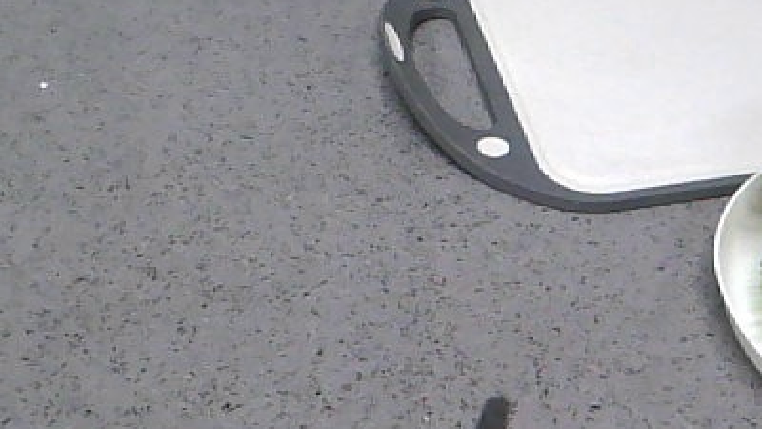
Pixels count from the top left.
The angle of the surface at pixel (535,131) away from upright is 87°.
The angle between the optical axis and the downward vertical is 49°.
